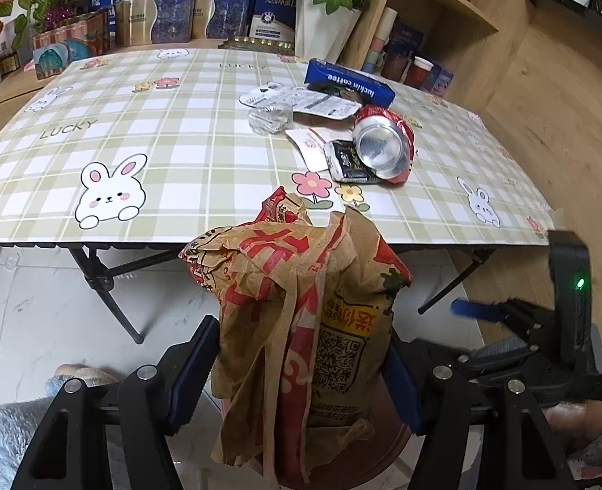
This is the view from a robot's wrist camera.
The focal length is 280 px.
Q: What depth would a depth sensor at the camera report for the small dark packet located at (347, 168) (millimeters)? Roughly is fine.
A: 273 millimeters
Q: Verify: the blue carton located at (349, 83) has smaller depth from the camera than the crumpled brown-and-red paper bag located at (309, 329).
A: No
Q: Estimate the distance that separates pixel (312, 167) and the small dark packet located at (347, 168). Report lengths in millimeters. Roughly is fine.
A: 37 millimeters
